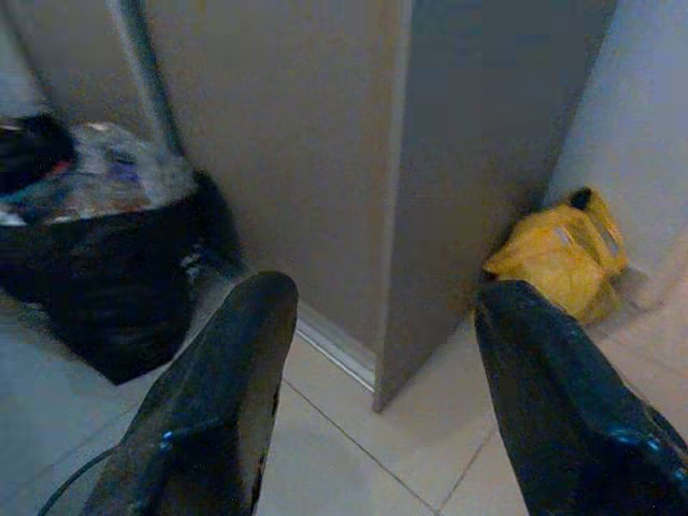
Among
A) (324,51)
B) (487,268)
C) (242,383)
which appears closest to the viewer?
(242,383)

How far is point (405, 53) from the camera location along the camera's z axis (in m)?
0.38

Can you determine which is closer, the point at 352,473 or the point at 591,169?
the point at 352,473

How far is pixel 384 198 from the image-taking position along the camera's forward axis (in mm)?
521

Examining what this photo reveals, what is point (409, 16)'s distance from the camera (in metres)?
0.36

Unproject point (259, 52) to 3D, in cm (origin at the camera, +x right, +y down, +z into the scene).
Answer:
(-11.8, -27.2, 57.8)

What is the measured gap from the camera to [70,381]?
2.970 ft

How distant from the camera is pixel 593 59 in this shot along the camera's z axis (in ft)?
2.68

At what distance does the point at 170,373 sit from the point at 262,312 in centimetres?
1.7

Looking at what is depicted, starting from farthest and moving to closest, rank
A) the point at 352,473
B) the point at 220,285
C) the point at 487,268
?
the point at 220,285, the point at 487,268, the point at 352,473

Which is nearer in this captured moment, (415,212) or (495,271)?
(415,212)

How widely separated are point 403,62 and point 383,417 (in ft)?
2.13

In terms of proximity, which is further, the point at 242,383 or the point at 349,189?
the point at 349,189

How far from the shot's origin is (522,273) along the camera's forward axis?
85.6cm

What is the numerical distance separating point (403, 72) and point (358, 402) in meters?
0.64

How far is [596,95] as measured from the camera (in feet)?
2.81

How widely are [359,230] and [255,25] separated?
0.975ft

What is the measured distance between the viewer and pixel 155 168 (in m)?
0.84

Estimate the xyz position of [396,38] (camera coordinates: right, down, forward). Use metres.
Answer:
(0.043, -0.196, 0.389)

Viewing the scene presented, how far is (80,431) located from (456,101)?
2.892ft

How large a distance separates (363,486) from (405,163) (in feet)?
1.86

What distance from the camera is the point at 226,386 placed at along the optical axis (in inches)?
2.47

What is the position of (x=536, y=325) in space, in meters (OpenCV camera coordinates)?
(0.033, 0.012, 0.076)
